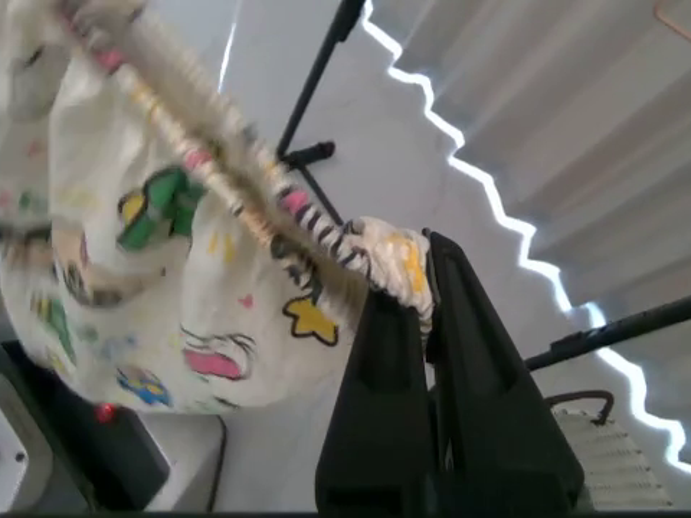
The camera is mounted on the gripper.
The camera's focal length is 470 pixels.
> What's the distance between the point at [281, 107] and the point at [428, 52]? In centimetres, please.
~50.1 centimetres
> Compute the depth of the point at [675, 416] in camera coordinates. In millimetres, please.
Around 1225 millimetres.
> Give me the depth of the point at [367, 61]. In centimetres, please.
About 154.0 centimetres.
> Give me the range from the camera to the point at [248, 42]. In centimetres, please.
Somewhere near 138.4 centimetres.
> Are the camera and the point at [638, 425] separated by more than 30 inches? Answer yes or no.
yes
